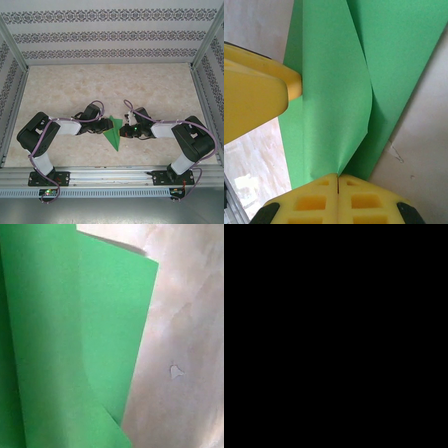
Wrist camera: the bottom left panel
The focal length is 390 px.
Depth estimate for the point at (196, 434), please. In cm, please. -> about 22.3 centimetres
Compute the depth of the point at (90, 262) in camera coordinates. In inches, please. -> about 4.5 inches
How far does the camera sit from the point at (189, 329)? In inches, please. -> about 7.3 inches
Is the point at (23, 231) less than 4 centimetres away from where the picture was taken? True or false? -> false
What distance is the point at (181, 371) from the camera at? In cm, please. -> about 18.8 centimetres
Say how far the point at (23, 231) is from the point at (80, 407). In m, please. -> about 0.043 metres
